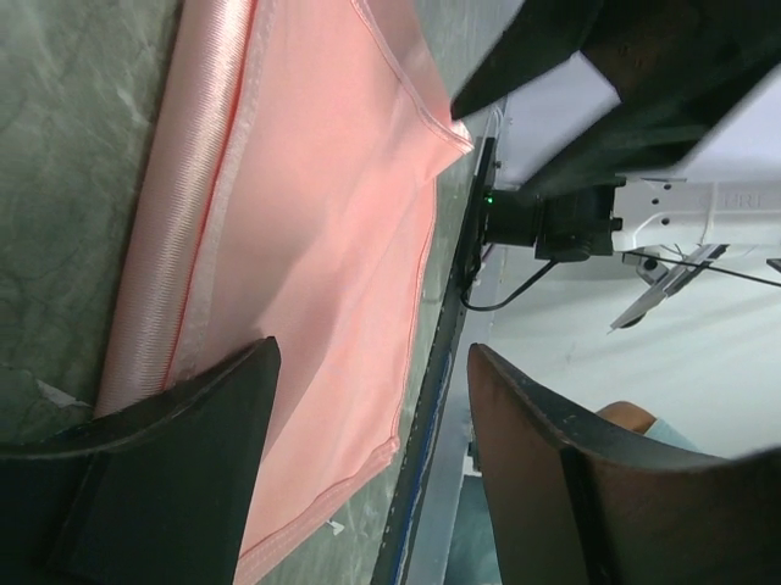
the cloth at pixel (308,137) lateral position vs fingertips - left: 2 cm
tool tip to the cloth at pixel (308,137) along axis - 6 cm
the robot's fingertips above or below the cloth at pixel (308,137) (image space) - below
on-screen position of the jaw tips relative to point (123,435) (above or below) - above
